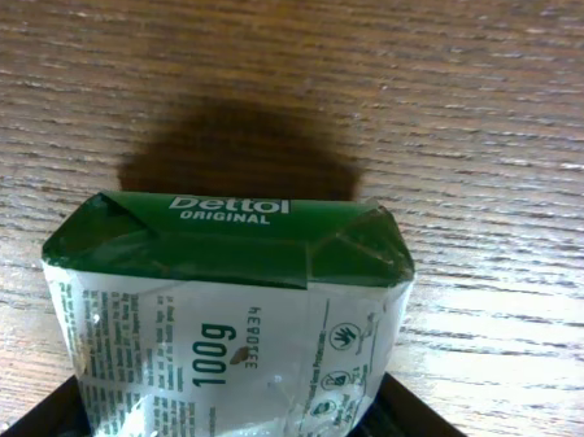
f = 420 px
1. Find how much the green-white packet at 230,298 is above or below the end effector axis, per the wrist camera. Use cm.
up by 3.7 centimetres
